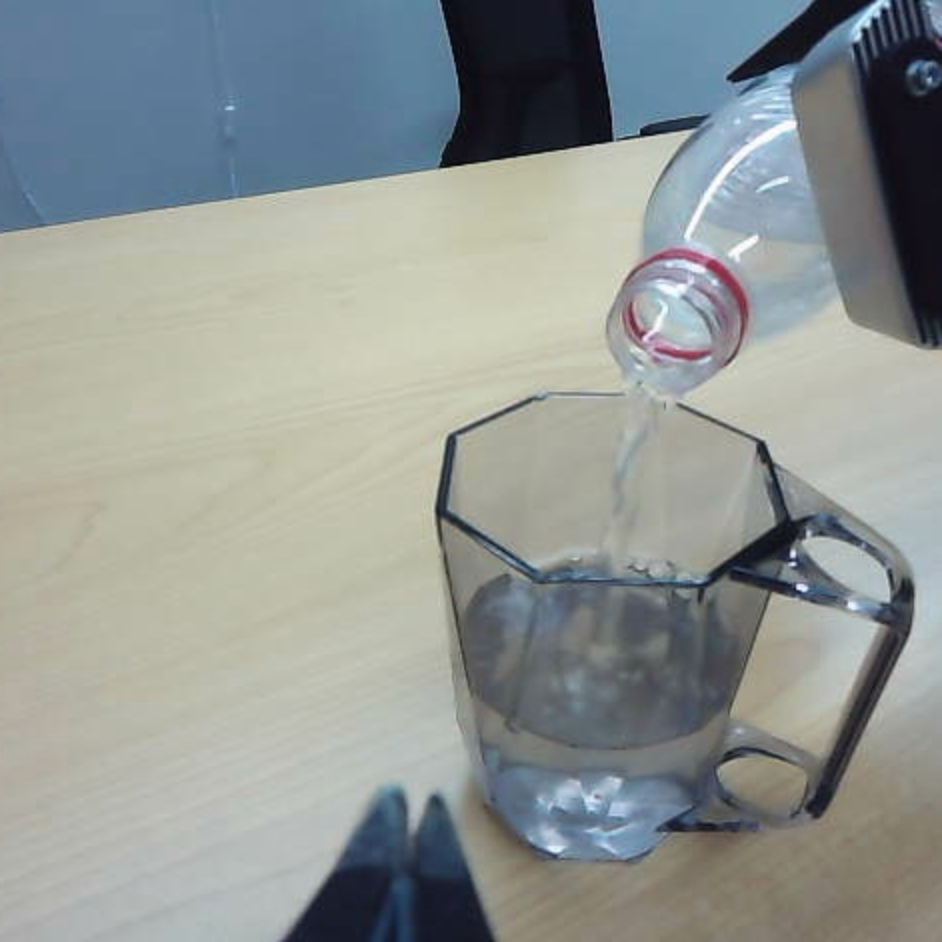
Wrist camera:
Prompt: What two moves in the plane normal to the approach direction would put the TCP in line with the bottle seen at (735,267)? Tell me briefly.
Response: I'd say 2.6 inches to the right and 0.6 inches up.

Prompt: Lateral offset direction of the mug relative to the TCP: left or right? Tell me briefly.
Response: I'd say right.

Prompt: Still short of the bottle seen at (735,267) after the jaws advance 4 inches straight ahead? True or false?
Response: True

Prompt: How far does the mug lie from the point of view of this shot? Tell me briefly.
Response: The depth is 7.3 inches.

